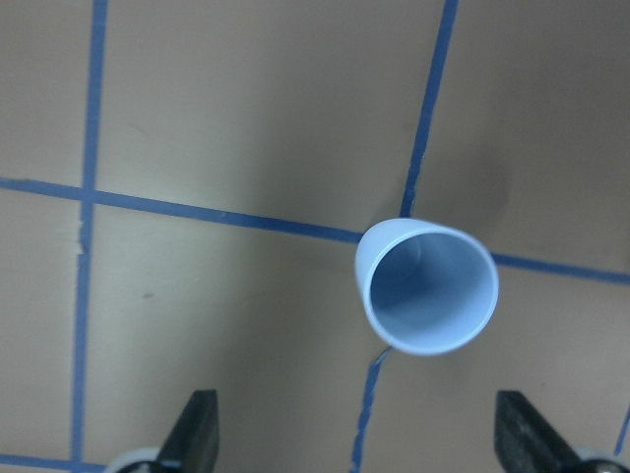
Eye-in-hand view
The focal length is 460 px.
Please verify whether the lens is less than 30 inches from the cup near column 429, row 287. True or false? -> true
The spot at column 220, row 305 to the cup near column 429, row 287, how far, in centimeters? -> 18.6
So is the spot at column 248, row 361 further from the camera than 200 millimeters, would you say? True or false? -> true
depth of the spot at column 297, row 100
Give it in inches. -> 14.8
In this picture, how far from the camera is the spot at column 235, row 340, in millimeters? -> 424
